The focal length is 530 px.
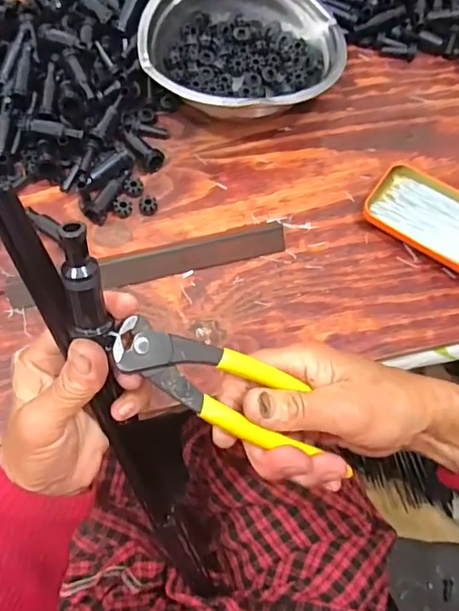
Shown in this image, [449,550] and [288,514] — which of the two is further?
[449,550]

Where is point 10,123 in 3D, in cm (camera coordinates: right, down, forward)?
(-22.7, -18.8, 52.9)

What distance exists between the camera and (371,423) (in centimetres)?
30.2

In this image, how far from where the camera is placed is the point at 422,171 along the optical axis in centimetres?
56.4

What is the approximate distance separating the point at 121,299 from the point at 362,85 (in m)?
0.48

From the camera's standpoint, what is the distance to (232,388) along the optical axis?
0.31 metres

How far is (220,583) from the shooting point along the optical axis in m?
0.58

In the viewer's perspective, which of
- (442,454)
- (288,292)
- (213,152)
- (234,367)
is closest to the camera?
(234,367)

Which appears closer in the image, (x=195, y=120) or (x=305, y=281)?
(x=305, y=281)

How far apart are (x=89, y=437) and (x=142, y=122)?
377mm

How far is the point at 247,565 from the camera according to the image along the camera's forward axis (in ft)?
1.83

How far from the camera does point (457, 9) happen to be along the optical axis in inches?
25.34

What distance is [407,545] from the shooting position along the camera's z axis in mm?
1185

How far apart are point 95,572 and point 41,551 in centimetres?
22.8

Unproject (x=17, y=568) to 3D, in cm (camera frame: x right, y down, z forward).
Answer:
(-12.4, 15.3, 30.1)

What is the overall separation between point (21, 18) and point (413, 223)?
1.592ft

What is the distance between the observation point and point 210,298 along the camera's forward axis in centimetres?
50.0

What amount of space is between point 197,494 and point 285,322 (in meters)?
0.27

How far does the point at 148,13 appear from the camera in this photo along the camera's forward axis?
1.752 feet

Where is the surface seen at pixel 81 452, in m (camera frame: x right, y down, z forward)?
(-0.090, 0.089, 0.315)

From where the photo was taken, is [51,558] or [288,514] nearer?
[51,558]

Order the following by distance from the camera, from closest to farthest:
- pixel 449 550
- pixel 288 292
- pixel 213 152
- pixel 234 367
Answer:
1. pixel 234 367
2. pixel 288 292
3. pixel 213 152
4. pixel 449 550

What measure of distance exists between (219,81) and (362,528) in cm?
49.8
